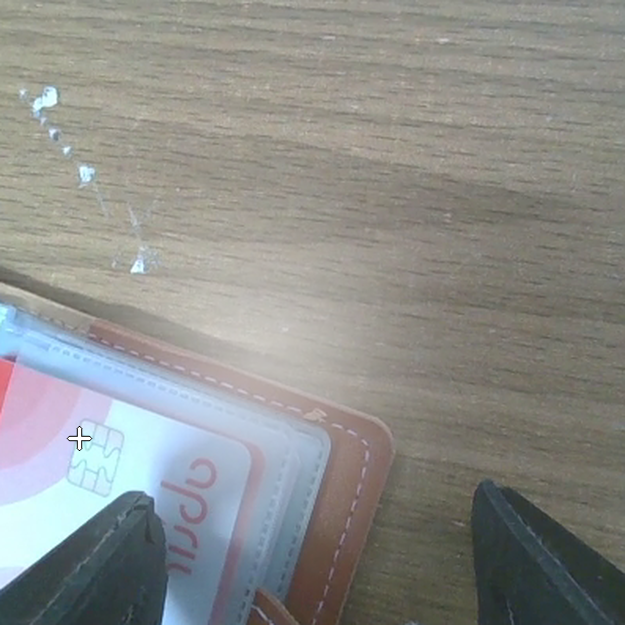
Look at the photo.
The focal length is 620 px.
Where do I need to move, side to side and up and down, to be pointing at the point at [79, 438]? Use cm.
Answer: left: 4.0, up: 0.8
